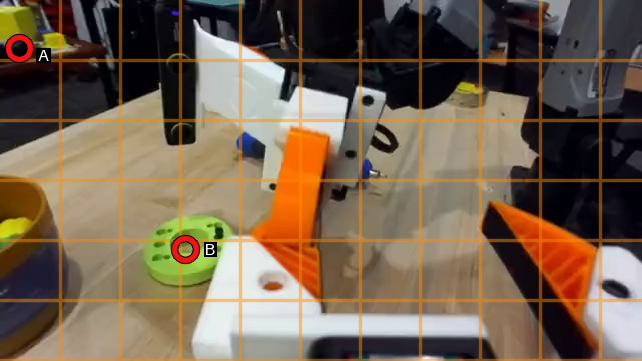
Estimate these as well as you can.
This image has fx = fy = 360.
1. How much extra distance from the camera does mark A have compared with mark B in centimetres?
82.5 cm.
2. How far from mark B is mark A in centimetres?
129.2 cm.
